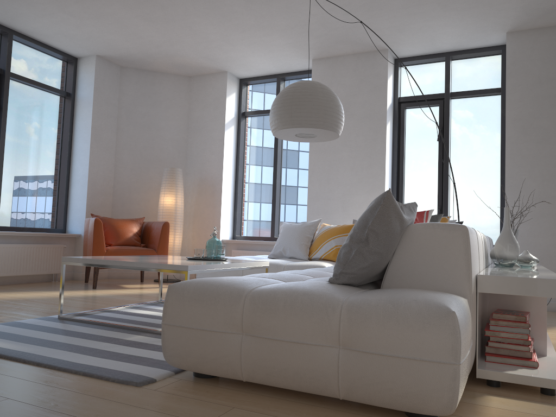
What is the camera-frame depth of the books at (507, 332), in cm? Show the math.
Edges: (484, 329), (529, 335)
Real span across the view ≈ 22.8 cm
Span in the image = √((529 − 484)² + (335 − 329)²) = 45 px
Focal length ≈ 480 px
Distance from the camera = focal length × real span ÷ span in the image = 480 × 22.8 ÷ 45 = 243.2 cm
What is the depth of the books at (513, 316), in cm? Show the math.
Edges: (492, 313), (529, 317)
Real span across the view ≈ 18.8 cm
Span in the image = √((529 − 492)² + (317 − 313)²) = 37 px
Distance from the camera = focal length × real span ÷ span in the image = 480 × 18.8 ÷ 37 = 243.9 cm
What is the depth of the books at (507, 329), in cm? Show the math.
Edges: (489, 327), (530, 331)
Real span across the view ≈ 20.6 cm
Span in the image = √((530 − 489)² + (331 − 327)²) = 41 px
Distance from the camera = focal length × real span ÷ span in the image = 480 × 20.6 ÷ 41 = 241.2 cm
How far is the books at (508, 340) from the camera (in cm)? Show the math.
Edges: (489, 340), (533, 341)
Real span across the view ≈ 22.3 cm
Span in the image = √((533 − 489)² + (341 − 340)²) = 44 px
Distance from the camera = focal length × real span ÷ span in the image = 480 × 22.3 ÷ 44 = 243.3 cm
